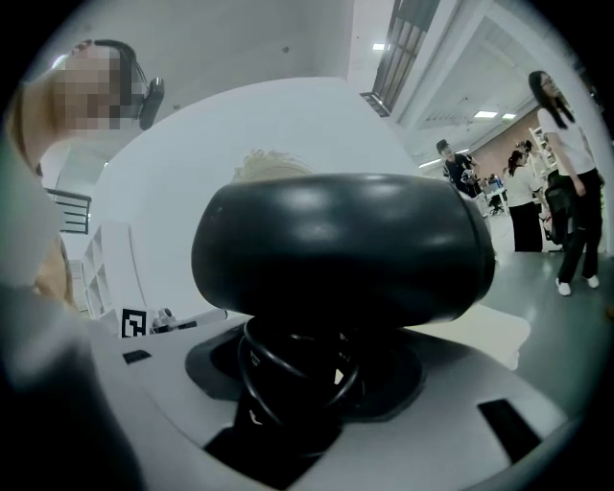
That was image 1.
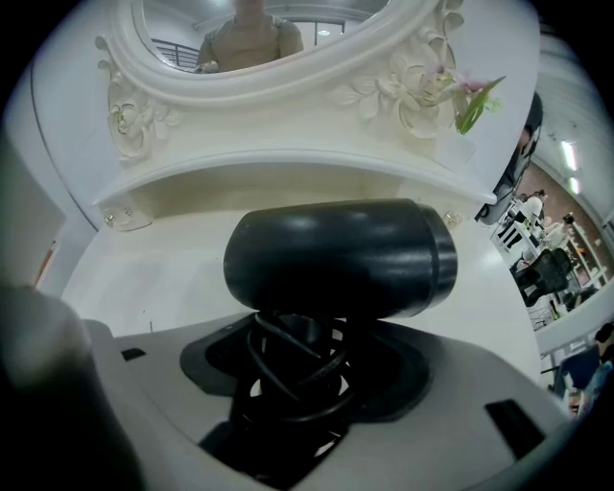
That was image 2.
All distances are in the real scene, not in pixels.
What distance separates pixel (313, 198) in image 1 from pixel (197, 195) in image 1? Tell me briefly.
Somewhere around 775 millimetres.
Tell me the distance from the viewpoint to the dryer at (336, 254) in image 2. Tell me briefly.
It's about 70 millimetres away.
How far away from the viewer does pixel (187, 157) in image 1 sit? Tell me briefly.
That's 612 millimetres.
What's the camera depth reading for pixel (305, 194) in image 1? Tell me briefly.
The camera is 63 millimetres from pixel (305, 194) in image 1.
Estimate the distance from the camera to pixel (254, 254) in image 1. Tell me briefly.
Depth: 63 millimetres.
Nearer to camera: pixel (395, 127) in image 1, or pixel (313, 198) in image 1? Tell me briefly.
Looks like pixel (313, 198) in image 1.
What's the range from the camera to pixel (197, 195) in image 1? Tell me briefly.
Roughly 586 millimetres.
